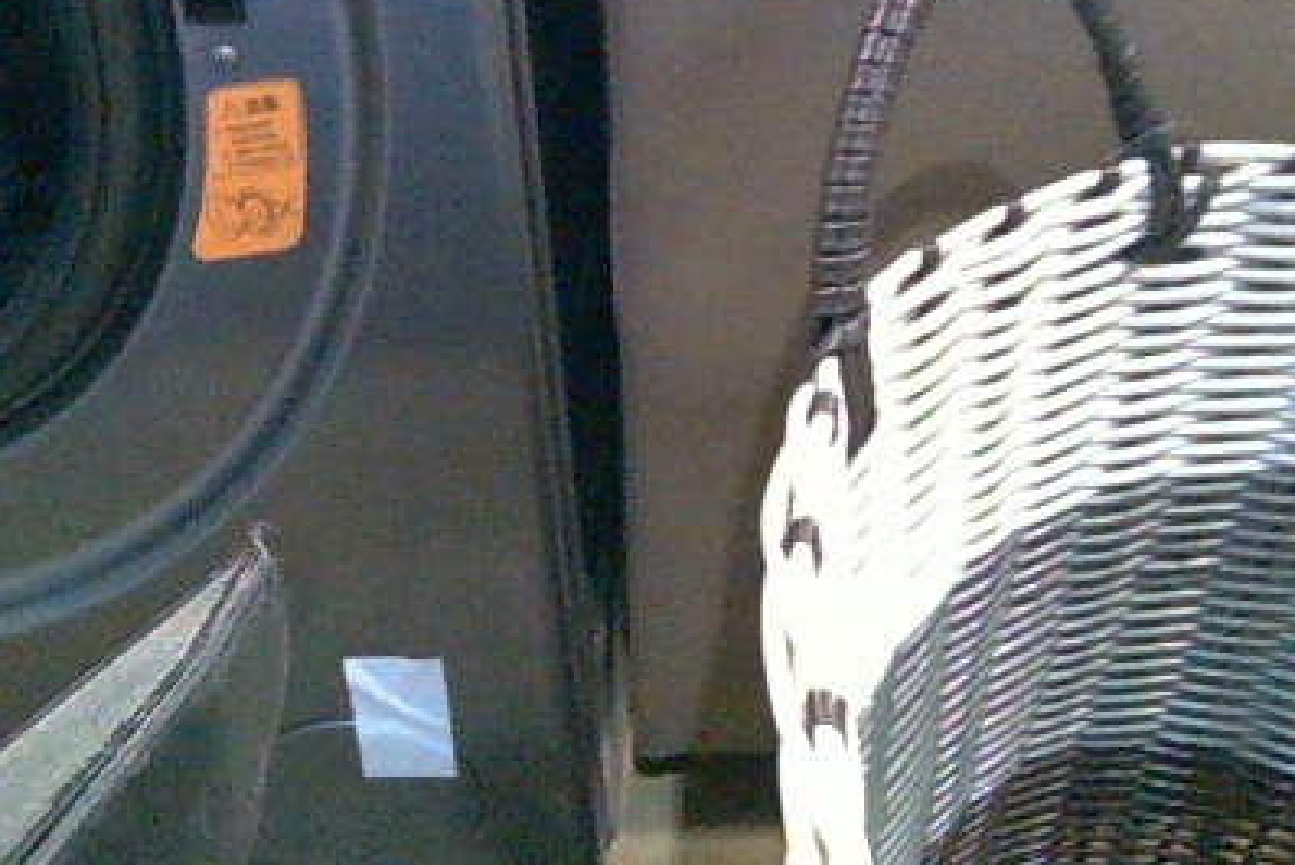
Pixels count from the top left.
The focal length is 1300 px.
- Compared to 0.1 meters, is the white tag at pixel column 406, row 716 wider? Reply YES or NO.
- NO.
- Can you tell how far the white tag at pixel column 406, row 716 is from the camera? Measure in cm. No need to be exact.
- 52 centimeters.
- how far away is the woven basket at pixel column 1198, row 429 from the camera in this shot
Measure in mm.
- 415 millimeters.
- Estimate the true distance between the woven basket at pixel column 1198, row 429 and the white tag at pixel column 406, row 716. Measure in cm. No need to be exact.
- 32 centimeters.
